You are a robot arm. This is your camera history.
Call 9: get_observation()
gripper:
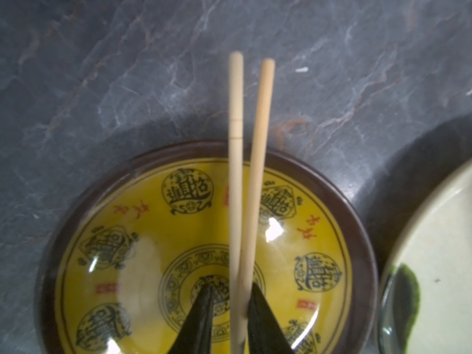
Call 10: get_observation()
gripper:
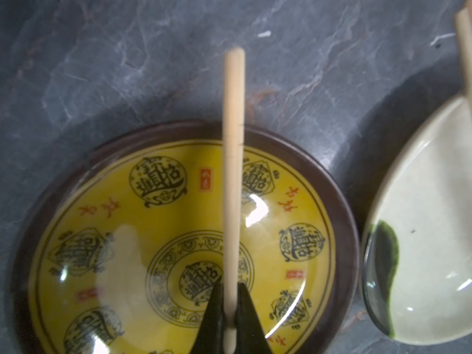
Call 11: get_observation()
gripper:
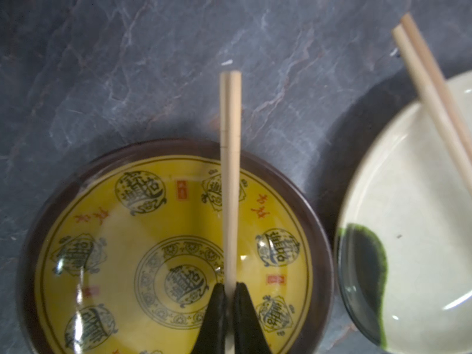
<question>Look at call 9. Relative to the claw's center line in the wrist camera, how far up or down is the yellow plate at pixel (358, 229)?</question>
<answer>Up 3.1 centimetres.</answer>
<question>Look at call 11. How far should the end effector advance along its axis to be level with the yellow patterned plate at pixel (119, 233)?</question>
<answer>Around 1.5 centimetres.</answer>
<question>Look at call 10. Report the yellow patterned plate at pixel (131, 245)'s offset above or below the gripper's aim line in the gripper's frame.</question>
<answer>Up 2.3 centimetres.</answer>
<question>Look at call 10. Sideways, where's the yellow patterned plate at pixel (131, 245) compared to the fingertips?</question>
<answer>Left 4.4 centimetres.</answer>
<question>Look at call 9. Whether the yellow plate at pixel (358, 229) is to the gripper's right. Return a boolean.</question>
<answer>True</answer>
